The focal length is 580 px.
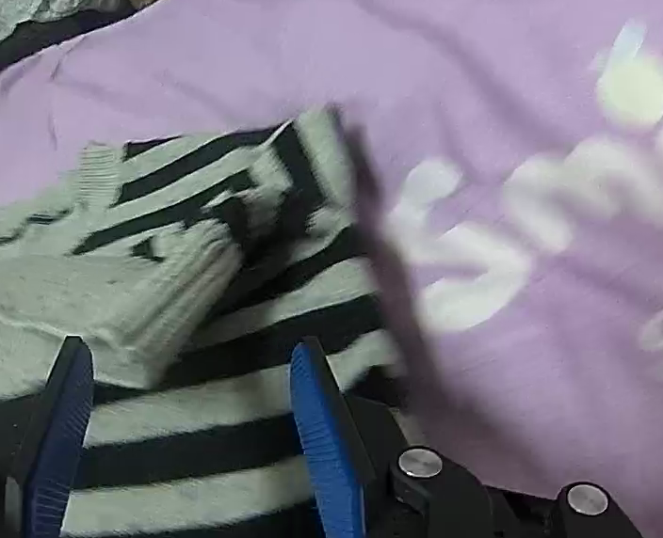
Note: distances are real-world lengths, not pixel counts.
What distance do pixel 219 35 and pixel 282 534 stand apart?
0.850 feet

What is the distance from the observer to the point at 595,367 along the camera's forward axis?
0.154 metres

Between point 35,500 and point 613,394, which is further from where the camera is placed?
point 613,394

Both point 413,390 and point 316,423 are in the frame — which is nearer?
point 316,423

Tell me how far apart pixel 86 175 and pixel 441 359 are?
232 mm

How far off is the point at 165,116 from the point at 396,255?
6.71 inches

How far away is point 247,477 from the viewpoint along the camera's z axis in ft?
0.485

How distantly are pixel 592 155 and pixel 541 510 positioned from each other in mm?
150

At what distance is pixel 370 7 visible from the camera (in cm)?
24.9

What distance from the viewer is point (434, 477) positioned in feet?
0.268

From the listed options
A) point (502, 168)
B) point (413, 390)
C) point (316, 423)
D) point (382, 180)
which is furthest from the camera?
point (382, 180)

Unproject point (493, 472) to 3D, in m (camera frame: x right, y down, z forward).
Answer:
(0.047, 0.056, 0.150)

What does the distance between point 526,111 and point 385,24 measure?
0.248 ft

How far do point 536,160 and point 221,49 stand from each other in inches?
7.18

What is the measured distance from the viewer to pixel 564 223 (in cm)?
18.0

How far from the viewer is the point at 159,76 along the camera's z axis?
31.7cm

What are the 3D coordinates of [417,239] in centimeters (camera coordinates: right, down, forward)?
(3.1, -1.0, 20.6)

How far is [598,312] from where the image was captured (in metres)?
0.162

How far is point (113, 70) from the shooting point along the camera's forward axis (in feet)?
1.124

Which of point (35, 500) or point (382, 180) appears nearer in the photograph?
point (35, 500)

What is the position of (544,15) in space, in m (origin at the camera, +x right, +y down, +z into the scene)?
(0.098, -0.104, 0.223)

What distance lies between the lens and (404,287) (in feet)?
0.650

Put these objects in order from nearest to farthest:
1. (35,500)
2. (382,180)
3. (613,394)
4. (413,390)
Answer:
1. (35,500)
2. (613,394)
3. (413,390)
4. (382,180)
